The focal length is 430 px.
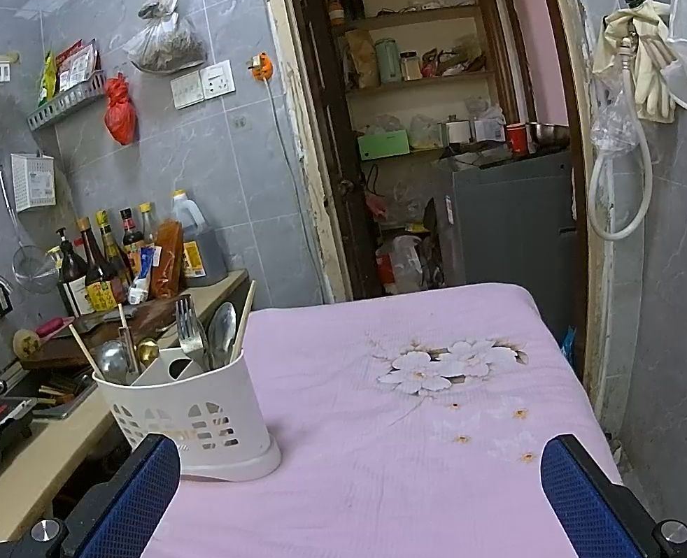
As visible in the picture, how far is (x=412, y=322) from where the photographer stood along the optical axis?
653 millimetres

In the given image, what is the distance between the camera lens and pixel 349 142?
1873 millimetres

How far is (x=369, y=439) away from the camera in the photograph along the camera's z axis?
1.378ft

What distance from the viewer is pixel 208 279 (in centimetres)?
105.1

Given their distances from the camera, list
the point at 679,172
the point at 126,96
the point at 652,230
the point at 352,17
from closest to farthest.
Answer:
the point at 679,172 < the point at 652,230 < the point at 126,96 < the point at 352,17

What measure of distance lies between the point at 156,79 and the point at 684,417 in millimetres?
1562

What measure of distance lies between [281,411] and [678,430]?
0.938 m

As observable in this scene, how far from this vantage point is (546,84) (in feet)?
5.060

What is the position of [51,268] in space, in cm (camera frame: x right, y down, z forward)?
(-81.1, -4.7, 99.8)

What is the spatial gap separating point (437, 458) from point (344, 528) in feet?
0.369

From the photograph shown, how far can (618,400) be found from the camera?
1.089 meters

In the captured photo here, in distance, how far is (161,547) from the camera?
1.010 feet

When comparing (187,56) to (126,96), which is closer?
(187,56)

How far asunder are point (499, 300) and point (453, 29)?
1979 mm

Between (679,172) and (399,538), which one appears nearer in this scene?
(399,538)

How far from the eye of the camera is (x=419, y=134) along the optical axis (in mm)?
2156

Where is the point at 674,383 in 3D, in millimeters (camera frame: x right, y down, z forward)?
(796, 233, 785)

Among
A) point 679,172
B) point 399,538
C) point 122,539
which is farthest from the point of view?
point 679,172

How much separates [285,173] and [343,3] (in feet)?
5.012

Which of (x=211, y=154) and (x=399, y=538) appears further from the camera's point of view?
(x=211, y=154)

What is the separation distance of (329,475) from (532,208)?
1218mm

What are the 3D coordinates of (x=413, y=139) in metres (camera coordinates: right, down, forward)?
(0.363, -0.737, 2.160)

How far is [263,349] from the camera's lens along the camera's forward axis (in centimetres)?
66.1
